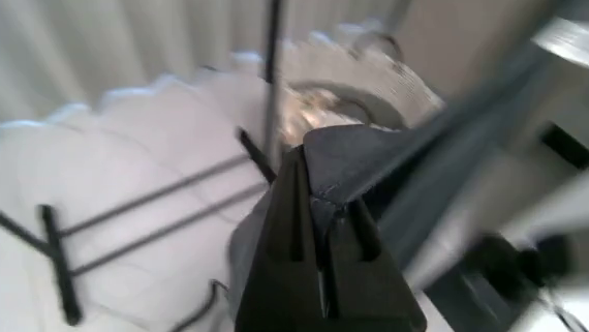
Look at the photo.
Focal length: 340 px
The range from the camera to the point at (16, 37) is 39.7 inches.
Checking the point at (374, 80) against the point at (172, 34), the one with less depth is the point at (374, 80).
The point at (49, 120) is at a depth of 49.2 inches.
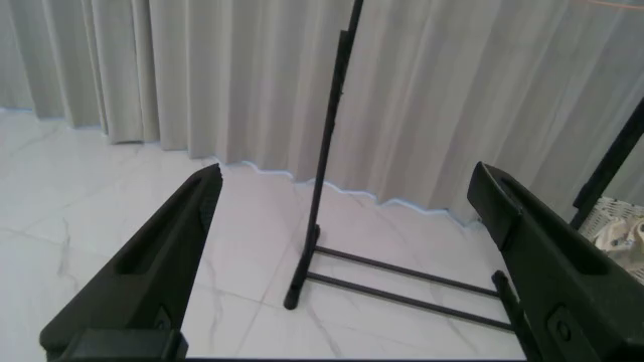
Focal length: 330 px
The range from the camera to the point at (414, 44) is 51.6 inches.
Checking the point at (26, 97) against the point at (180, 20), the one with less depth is the point at (180, 20).
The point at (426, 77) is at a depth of 53.4 inches.
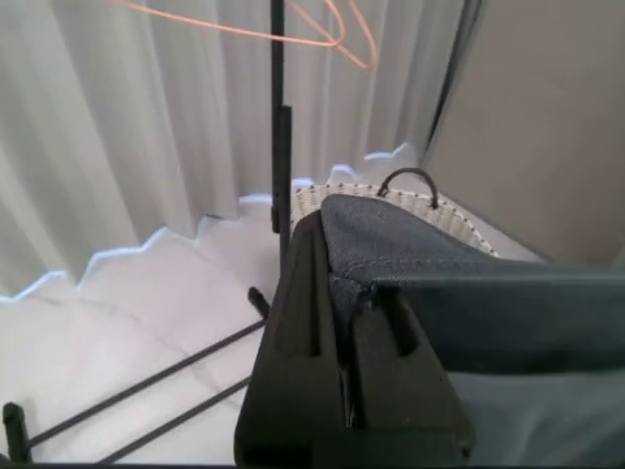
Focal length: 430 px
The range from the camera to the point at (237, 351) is 48.0 inches.
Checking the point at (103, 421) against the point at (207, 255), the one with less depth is the point at (103, 421).
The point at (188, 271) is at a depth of 56.2 inches.
